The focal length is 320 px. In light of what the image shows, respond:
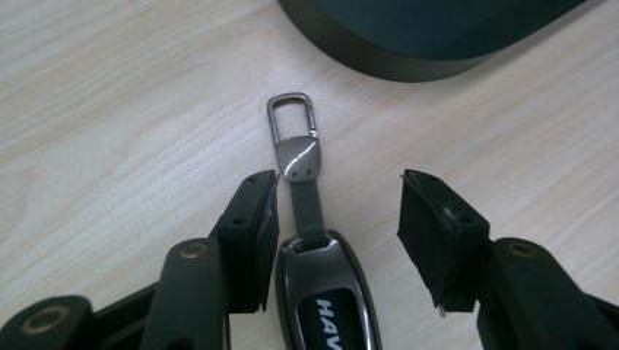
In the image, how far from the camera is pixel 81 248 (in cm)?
14.0

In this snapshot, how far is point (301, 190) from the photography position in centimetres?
14.4

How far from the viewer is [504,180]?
6.46 inches

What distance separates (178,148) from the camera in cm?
14.6

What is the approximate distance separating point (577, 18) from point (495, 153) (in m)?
0.091

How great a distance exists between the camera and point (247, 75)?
0.495ft

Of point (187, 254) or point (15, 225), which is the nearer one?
point (187, 254)

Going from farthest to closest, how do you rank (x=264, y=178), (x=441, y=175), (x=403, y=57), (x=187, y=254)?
(x=441, y=175)
(x=403, y=57)
(x=264, y=178)
(x=187, y=254)

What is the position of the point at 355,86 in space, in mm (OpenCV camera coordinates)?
(23, -44, 157)

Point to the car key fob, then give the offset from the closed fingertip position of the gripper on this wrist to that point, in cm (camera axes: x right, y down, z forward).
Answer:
[329, 292], offset (-0.2, 4.1, 1.8)

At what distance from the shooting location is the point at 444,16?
164mm

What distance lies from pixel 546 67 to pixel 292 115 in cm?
14.0

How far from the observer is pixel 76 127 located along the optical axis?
14.2cm

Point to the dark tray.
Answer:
[409,50]

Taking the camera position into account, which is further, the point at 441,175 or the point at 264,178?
the point at 441,175

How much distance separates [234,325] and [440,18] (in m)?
0.183

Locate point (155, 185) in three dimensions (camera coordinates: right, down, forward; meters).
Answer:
(-0.070, 0.005, 0.144)

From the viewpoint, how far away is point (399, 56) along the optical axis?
0.131 metres

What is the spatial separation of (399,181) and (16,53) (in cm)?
18.5
